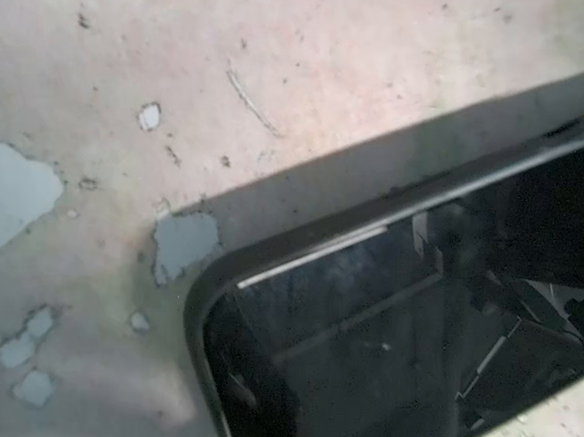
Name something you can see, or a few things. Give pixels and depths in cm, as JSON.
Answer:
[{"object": "phone case", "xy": [199, 331], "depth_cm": 8.9}]

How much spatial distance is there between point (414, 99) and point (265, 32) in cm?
3.9

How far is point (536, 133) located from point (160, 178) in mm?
100

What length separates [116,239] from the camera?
87 mm

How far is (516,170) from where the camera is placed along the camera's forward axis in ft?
0.359

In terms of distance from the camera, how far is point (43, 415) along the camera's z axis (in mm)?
87

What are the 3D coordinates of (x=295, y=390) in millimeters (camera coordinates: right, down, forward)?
(1, 37, 98)

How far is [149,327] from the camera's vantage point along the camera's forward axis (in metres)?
0.093

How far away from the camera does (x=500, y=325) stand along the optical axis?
116 millimetres

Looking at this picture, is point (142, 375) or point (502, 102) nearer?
point (142, 375)

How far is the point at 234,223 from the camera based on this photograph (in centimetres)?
9.6

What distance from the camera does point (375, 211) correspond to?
0.102 m

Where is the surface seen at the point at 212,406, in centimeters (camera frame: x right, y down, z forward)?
(-1.8, 3.9, 9.4)

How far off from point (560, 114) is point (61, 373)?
13.9 centimetres

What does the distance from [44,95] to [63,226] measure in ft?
0.075

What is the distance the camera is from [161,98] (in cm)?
8.7

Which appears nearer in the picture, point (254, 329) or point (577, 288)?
point (254, 329)
